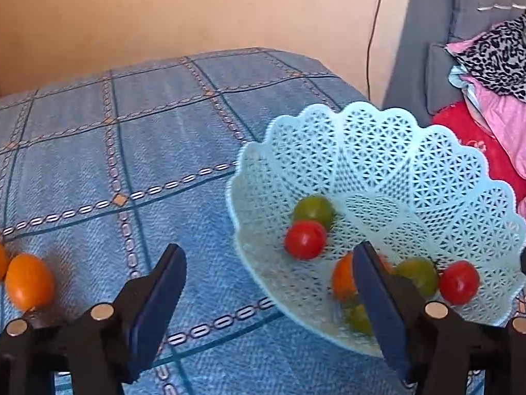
Q1. Sliding the blue checked cloth at x=91, y=173 straight sideways out of the frame, which way is the shorter trip, left or right?
A1. Left

Q2. Compared with the spot now at the image centre, does the blue checked cloth at x=91, y=173 slip out of the picture later or earlier when the camera turns left?
A2. Later

Q3. Would turning the camera left swing it toward or away from the basket at x=405, y=187?
A3. Away from

